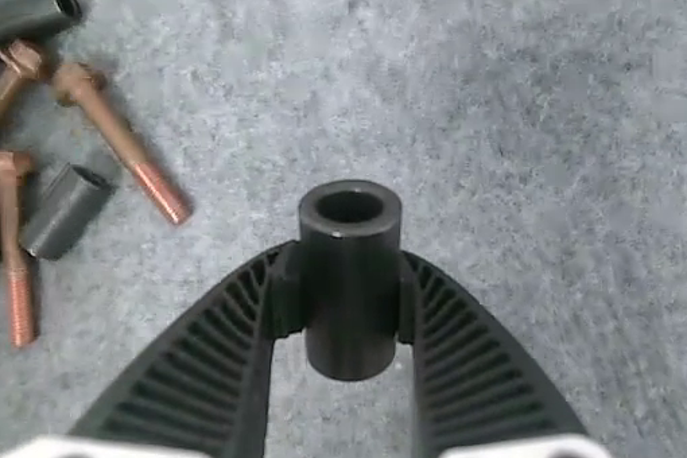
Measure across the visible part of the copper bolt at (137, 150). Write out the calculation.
Physical size ~ 7.1 cm
Endpoints: (60, 67), (186, 203)
Apparent size = sqrt((186 - 60)**2 + (203 - 67)**2) = 185 px
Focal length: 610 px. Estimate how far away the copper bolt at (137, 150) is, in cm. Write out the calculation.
Depth = focal length * physical size / apparent size = 610 * 7.1 / 185 = 23.4 cm
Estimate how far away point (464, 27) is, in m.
0.24
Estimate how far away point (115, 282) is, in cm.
24.2
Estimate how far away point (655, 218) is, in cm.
22.5
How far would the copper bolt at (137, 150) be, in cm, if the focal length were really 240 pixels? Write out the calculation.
Depth = focal length * physical size / apparent size = 240 * 7.1 / 185 = 9.2 cm
